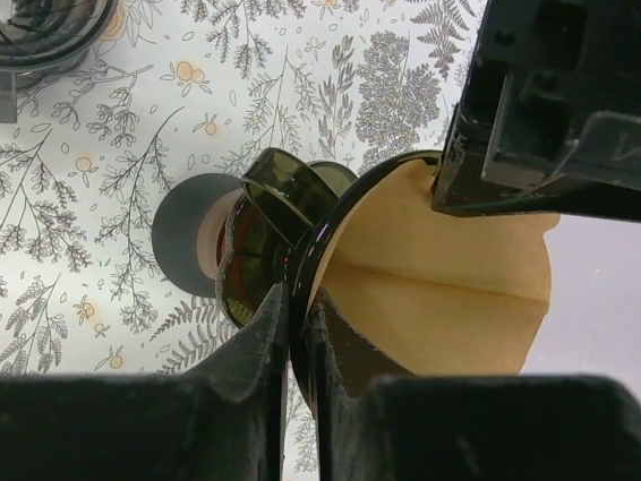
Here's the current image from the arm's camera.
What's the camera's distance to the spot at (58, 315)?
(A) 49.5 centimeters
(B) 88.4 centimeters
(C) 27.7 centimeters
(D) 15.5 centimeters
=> C
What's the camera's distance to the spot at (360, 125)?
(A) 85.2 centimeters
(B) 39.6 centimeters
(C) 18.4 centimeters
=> B
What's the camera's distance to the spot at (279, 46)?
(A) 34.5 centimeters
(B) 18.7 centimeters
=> A
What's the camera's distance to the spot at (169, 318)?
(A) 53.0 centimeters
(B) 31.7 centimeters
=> B
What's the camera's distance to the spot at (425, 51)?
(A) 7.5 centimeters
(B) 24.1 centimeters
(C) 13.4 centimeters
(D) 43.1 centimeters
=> D
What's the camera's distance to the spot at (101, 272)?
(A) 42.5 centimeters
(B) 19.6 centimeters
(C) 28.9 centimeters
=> C
